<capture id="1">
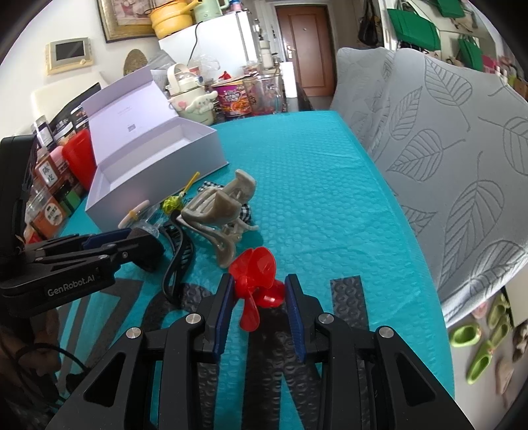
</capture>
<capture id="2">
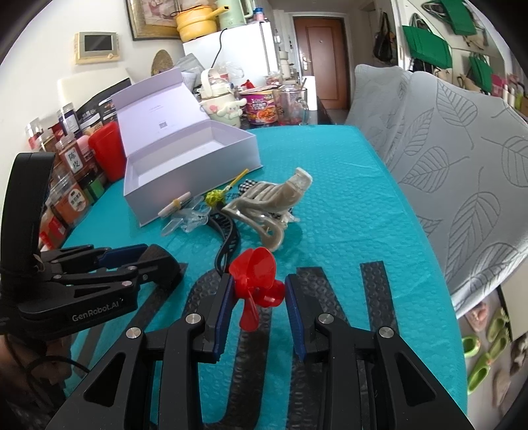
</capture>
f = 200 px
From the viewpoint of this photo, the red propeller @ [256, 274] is 105 millimeters away.
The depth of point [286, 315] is 153 millimeters.
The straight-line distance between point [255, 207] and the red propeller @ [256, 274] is 84 millimeters.
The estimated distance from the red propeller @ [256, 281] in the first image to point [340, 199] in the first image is 139 millimeters.
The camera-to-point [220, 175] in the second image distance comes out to 301 millimeters.
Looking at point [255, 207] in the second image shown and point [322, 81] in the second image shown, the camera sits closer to point [255, 207] in the second image shown.
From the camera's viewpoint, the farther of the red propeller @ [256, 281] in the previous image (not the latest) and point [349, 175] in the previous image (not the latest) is point [349, 175] in the previous image (not the latest).
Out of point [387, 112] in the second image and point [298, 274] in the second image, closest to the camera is point [298, 274] in the second image.
